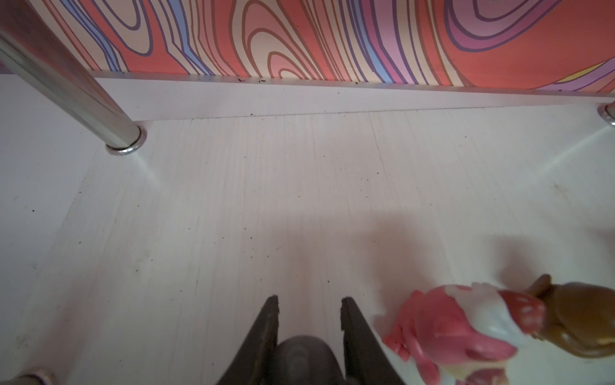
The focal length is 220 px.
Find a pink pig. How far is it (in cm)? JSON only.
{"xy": [462, 329], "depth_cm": 7.9}
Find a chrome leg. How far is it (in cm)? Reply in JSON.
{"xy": [62, 74], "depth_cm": 12.6}
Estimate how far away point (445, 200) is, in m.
0.165
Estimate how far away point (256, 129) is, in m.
0.190
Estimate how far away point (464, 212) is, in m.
0.161
